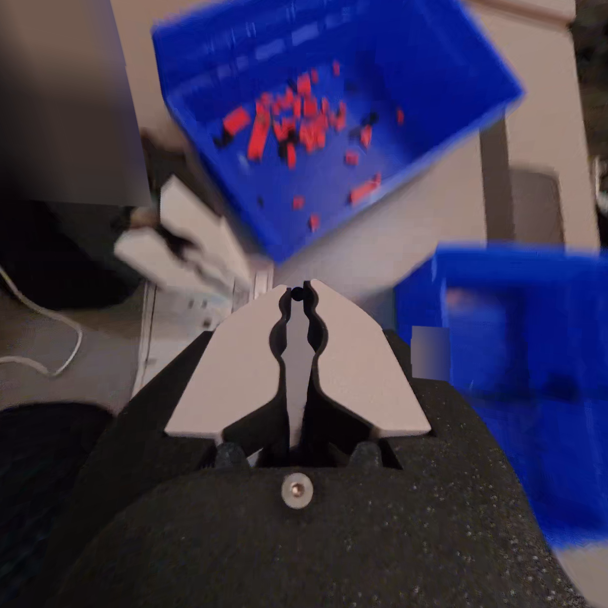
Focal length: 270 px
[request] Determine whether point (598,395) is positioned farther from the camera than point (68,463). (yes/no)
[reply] Yes.
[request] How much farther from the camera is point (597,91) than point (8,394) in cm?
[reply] 127.3 centimeters.
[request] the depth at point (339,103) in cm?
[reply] 34.9 centimeters.
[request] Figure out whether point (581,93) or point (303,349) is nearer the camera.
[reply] Point (303,349).
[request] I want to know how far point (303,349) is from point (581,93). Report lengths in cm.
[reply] 227.9 centimeters.
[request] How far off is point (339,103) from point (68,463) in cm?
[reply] 48.7 centimeters.
